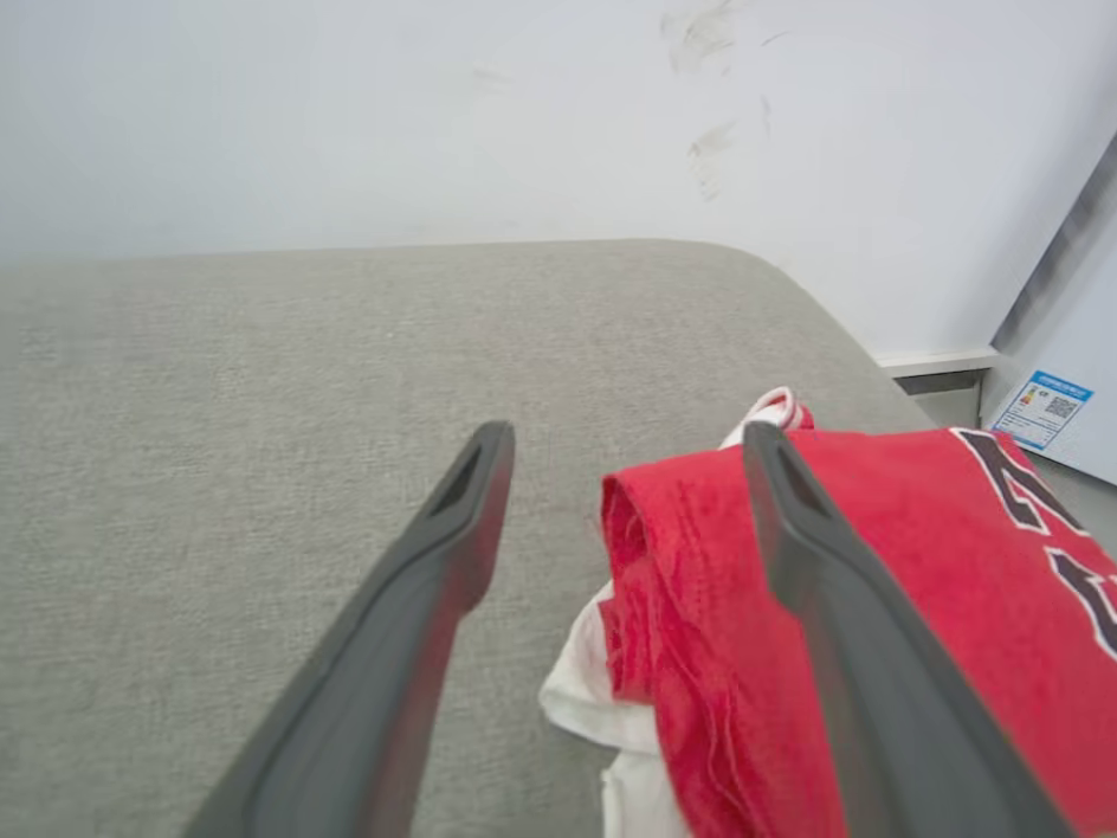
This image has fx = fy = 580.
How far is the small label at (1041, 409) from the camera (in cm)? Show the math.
Real size ≈ 7.9 cm
Opposite edges: (1018, 390), (1063, 428)
Apparent size = sqrt((1063 - 1018)^2 + (428 - 390)^2) = 59 px
Distance = focal length * real size / apparent size = 580 * 7.9 / 59 = 77.7 cm
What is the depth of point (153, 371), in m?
0.243
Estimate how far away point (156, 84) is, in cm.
41.0
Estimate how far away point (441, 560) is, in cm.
7.6
